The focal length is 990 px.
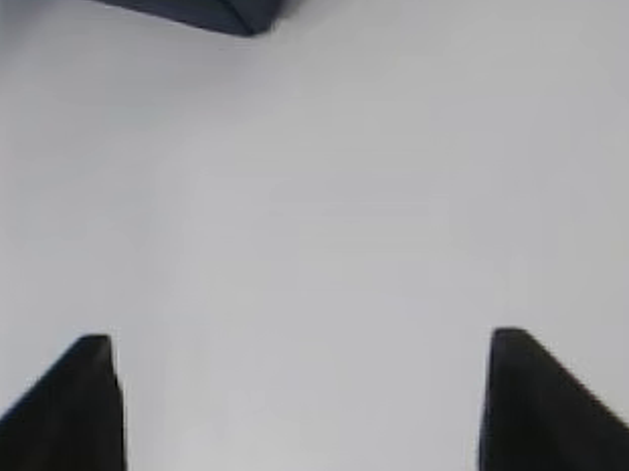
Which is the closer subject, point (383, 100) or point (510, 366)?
point (510, 366)

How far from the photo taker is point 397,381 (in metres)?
0.295

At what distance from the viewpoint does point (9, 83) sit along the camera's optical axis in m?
0.324

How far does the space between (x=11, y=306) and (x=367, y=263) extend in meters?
0.124

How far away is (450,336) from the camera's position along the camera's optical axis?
28.9cm

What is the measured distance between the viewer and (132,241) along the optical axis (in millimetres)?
316

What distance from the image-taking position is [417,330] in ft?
0.957

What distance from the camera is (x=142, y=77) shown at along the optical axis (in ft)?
1.013

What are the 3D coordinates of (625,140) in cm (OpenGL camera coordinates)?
(8.4, 2.6, -26.8)

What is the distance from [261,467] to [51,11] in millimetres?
160

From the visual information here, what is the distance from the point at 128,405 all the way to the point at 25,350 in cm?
4.1

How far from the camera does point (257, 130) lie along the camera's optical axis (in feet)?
0.981

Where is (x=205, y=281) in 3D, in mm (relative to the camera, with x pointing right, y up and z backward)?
(-34, -14, -310)

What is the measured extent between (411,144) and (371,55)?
28mm

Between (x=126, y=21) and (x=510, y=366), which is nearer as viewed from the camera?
(x=510, y=366)

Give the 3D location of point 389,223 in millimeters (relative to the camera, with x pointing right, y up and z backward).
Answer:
(22, 4, -290)

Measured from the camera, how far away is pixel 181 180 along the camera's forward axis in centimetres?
30.9

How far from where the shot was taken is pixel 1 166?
32.8cm

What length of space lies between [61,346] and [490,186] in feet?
0.493

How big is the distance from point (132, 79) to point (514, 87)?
0.118 meters

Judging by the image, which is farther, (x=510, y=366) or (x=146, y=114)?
(x=146, y=114)
